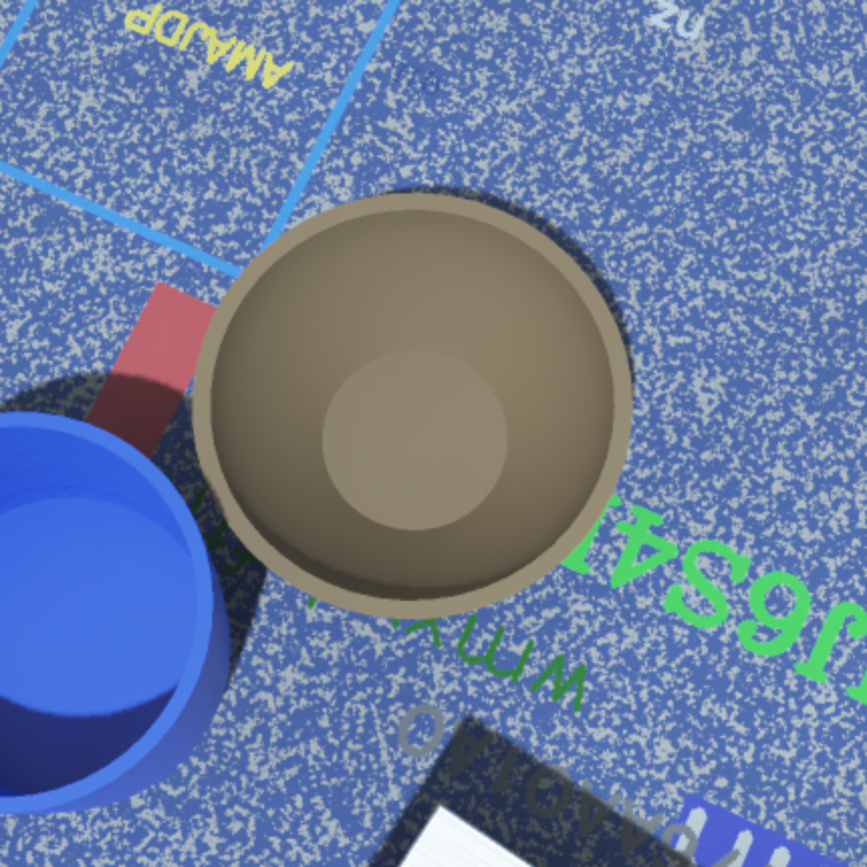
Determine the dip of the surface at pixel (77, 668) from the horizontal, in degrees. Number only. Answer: 0
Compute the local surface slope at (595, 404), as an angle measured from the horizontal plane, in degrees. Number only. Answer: 64
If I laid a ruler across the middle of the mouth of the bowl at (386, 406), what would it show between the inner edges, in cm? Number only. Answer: 7.4
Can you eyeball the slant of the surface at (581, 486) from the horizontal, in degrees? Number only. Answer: 66
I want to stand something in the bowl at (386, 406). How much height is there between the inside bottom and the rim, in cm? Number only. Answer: 2.9
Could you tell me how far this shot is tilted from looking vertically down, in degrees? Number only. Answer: 14
